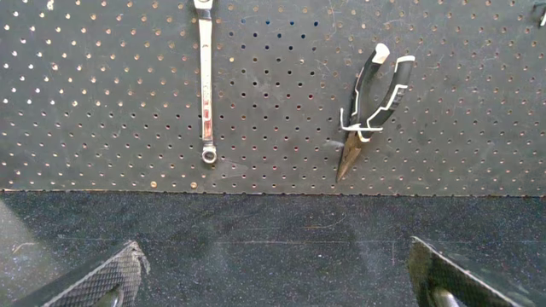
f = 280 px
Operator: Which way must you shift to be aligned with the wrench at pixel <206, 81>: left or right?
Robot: Left, as far as I can tell.
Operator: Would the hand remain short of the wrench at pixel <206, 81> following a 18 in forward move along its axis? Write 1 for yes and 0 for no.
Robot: 0
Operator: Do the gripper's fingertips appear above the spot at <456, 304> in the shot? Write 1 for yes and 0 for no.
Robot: 1.
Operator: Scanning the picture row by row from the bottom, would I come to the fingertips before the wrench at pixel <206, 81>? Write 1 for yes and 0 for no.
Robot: 1.
